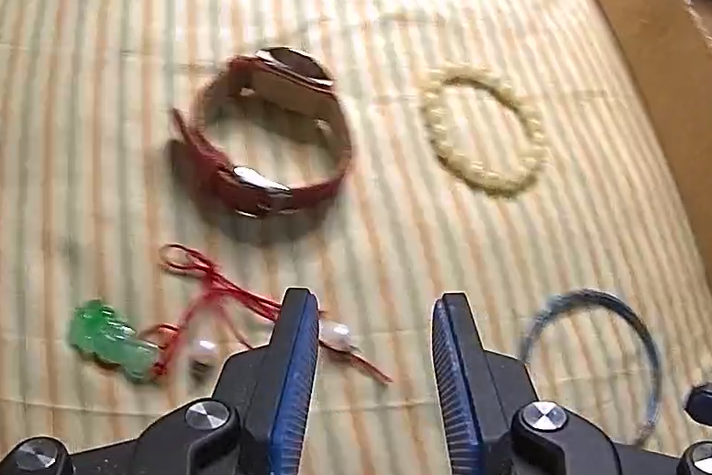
In camera coordinates, the watch at (278,75) has a depth of 20.0 centimetres.
The watch at (278,75) is roughly 5.8 centimetres across.
